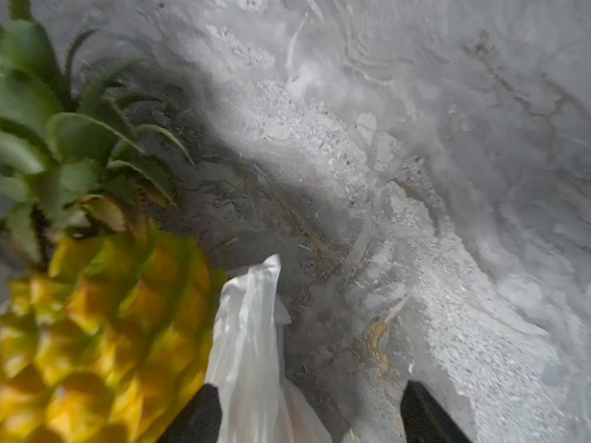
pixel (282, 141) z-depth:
187 millimeters.
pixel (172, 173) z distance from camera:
198 millimeters.
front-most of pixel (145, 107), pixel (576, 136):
Pixel (576, 136).
